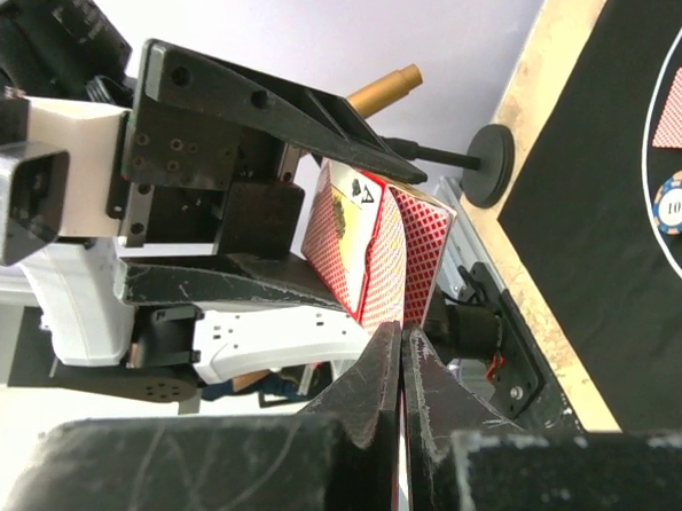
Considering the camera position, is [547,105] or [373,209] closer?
[373,209]

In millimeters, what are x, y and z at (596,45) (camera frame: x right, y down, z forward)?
(252, -208, 465)

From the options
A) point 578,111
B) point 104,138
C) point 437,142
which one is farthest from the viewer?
point 437,142

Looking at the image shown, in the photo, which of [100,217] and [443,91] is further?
[443,91]

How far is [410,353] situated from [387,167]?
132 millimetres

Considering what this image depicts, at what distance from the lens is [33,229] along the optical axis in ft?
0.688

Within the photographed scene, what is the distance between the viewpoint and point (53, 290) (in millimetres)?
409

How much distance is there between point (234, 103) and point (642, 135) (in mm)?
349

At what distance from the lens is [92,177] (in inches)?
9.09

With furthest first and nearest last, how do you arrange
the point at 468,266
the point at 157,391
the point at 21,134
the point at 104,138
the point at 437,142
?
the point at 437,142 → the point at 468,266 → the point at 157,391 → the point at 104,138 → the point at 21,134

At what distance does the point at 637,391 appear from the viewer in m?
0.369

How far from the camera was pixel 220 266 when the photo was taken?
0.256 m

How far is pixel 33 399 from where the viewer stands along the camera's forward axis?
2.770 metres

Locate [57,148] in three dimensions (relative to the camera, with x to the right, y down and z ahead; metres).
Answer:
(-0.112, -0.043, 0.216)

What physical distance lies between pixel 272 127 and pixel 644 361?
33.6 cm

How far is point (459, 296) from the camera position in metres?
0.655

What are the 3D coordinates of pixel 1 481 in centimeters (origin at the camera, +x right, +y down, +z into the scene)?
(-153.5, 103.8, 244.9)

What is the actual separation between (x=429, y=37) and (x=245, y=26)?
8.95 inches

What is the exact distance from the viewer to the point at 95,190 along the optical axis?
234 mm

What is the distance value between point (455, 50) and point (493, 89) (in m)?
0.082

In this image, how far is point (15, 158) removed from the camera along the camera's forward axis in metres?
0.189

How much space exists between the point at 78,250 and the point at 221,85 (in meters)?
0.219

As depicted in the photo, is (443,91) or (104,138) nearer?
(104,138)
